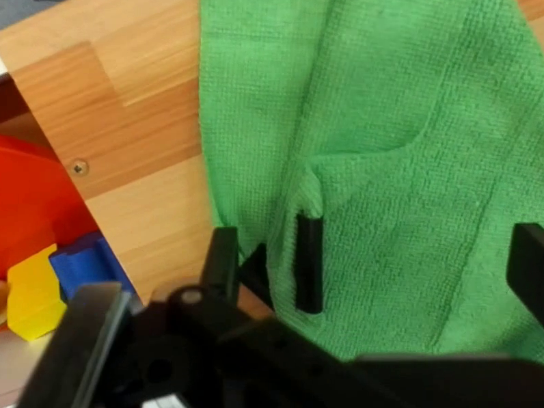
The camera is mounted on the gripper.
Which of point (176,74) and point (476,385) is at the front, depth-wise? -> Point (476,385)
What depth would a depth sensor at the camera report for point (76,399) (inches)? -> 3.4 in
Find the distance between the black tag at (309,263) and the camera. Measure in inches. -> 8.0 in
How far away from the viewer does point (515,324) sit (inches)? -> 8.3 in
distance from camera to point (184,219) (inches)? -> 9.2 in
If I'm looking through this camera, how far away is point (292,268) (inches)? -> 8.3 in
Give me the range from the camera to point (21,50). Measure in inches. -> 8.1 in
